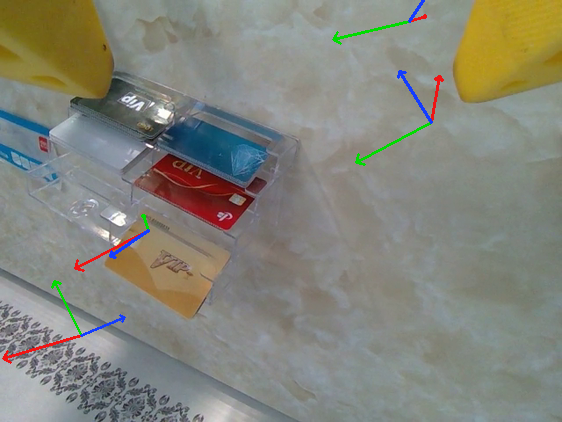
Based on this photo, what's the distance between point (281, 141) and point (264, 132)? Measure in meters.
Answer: 0.016 m
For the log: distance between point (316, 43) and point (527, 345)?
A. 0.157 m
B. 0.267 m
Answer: B. 0.267 m
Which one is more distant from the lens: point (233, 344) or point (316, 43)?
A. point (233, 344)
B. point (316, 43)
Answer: A. point (233, 344)
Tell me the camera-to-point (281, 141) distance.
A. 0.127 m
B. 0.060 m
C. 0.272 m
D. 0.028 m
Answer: C. 0.272 m
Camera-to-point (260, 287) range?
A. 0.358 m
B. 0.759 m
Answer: A. 0.358 m
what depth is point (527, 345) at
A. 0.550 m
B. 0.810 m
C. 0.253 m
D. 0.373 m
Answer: C. 0.253 m
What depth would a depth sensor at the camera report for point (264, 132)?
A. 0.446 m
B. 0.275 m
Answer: B. 0.275 m
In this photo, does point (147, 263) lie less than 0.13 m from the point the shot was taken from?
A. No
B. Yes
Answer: A. No
